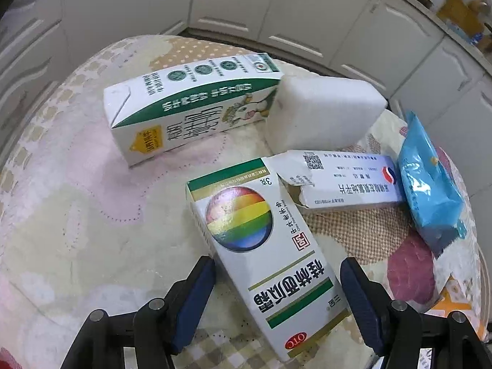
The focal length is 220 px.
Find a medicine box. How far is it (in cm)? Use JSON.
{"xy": [266, 256], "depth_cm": 10.5}
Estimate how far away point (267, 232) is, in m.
0.11
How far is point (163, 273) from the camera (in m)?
0.11
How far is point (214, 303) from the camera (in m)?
0.12
